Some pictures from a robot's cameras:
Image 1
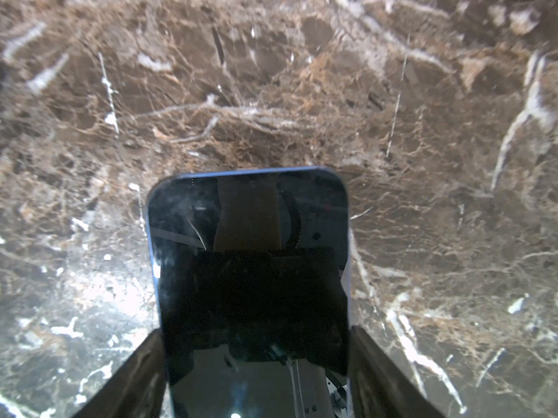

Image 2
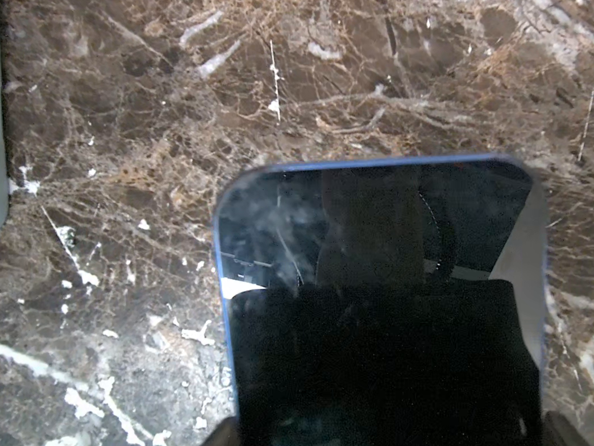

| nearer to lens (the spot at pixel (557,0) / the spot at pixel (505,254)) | The spot at pixel (505,254). |
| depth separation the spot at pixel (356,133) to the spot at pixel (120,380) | 0.028m. |
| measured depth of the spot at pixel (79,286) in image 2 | 0.206m. |
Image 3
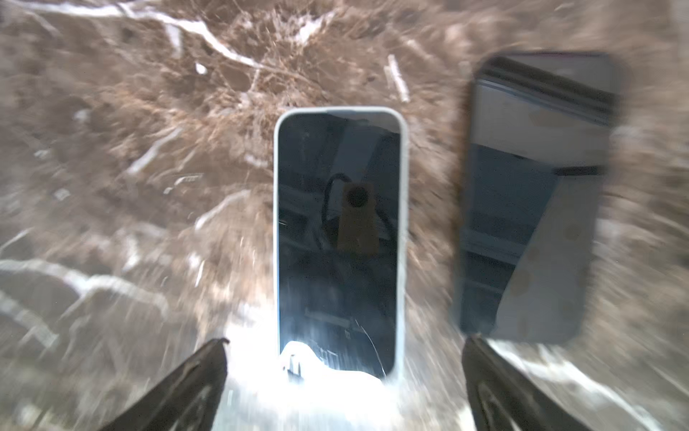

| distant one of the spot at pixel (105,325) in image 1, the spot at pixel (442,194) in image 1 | The spot at pixel (442,194) in image 1. |
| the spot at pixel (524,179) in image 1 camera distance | 0.144m. |
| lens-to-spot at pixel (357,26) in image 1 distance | 0.120m. |
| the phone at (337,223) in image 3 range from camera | 0.151m. |
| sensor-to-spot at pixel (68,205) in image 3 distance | 0.162m. |
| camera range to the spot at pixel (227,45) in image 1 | 0.111m. |
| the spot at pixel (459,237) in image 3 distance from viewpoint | 0.144m. |
